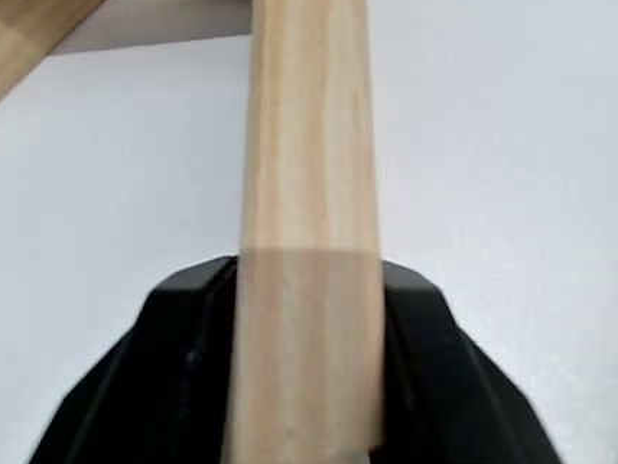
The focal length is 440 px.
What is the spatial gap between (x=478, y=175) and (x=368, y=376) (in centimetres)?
7.6

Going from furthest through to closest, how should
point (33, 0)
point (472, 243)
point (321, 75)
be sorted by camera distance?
1. point (33, 0)
2. point (472, 243)
3. point (321, 75)

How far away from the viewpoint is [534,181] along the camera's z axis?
0.12 m

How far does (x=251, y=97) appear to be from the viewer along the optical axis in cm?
8.7

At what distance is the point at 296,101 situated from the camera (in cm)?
8.6

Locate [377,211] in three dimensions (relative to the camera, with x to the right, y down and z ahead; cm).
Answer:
(1.2, -0.4, 8.0)

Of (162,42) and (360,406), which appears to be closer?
(360,406)

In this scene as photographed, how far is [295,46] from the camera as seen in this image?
3.58 inches

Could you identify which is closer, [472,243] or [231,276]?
[231,276]

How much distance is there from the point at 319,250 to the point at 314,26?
5.1cm

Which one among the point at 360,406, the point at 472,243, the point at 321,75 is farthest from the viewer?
the point at 472,243

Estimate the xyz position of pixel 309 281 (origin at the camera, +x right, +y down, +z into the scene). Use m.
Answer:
(0.000, 0.008, 0.071)

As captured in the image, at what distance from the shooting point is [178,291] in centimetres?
7.1

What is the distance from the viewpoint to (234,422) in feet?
0.21

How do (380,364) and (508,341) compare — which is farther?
(508,341)

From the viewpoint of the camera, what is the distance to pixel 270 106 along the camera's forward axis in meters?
0.09

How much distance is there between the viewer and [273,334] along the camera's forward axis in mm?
67

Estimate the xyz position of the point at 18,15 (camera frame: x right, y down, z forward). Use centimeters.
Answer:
(-9.3, -6.9, 13.7)

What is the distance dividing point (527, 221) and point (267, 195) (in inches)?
2.92

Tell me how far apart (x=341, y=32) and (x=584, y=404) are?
0.10m

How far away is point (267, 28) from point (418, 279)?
0.06 m

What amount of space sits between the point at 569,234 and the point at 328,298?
0.08 meters

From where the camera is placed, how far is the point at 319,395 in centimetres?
6.4
